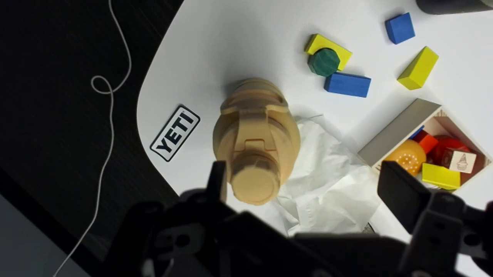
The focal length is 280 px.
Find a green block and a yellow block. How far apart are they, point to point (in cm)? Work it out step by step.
Green block: pixel (324, 60), depth ≈ 40.6 cm
Yellow block: pixel (413, 77), depth ≈ 42.9 cm
Gap in the image plane ≈ 14.2 cm
Depth gap = 42.9 - 40.6 = 2.3 cm
Straight-line distance = sqrt(gap in the image plane^2 + depth gap^2) = sqrt(14.2^2 + 2.3^2) = 14.4 cm
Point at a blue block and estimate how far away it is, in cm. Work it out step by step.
Pixel: (343, 84)
Edges: (325, 80), (368, 88)
Size in the image = sqrt((368 - 325)^2 + (88 - 80)^2) = 44 px
Real size ≈ 6.4 cm
Depth = focal length * real size / size in the image = 280 * 6.4 / 44 = 40.7 cm
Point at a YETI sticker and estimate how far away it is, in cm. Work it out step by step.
Pixel: (183, 120)
Edges: (164, 125), (185, 140)
Size in the image = sqrt((185 - 164)^2 + (140 - 125)^2) = 26 px
Real size ≈ 4.2 cm
Depth = focal length * real size / size in the image = 280 * 4.2 / 26 = 45.2 cm
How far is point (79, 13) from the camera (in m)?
1.14
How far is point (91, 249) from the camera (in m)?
1.53
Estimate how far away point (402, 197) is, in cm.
13.5
